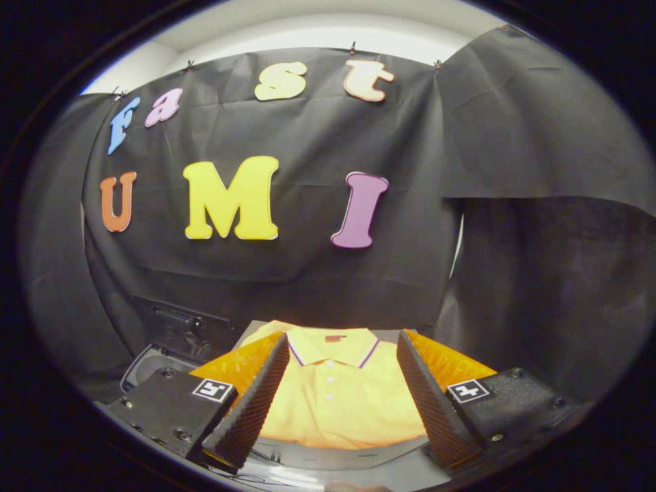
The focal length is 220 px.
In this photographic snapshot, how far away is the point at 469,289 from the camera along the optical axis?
1.900ft

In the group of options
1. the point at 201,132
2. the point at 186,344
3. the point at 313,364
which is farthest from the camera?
the point at 201,132

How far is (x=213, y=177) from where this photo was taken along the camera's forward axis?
2.100ft

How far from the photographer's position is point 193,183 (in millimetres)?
641

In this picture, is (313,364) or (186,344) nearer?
(313,364)

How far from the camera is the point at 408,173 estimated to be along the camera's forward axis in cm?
66.1

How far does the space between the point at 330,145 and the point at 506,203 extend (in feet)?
1.841

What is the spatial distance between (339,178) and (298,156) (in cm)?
15.6

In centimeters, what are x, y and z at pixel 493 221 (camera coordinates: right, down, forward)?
(45.3, -8.2, 48.0)

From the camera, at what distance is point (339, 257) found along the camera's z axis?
738 millimetres

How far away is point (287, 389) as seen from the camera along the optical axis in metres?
0.222

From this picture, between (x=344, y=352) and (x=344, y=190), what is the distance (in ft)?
1.784

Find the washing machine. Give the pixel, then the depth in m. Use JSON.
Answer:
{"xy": [178, 328], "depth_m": 0.429}

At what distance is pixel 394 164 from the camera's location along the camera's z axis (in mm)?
663

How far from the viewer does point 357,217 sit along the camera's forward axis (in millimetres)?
703

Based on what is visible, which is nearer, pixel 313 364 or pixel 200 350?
pixel 313 364

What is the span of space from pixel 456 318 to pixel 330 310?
45.7 centimetres

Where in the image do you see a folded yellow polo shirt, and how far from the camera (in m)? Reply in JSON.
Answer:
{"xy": [342, 406], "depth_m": 0.196}

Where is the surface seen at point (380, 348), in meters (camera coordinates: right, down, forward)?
(0.084, 0.196, 0.320)
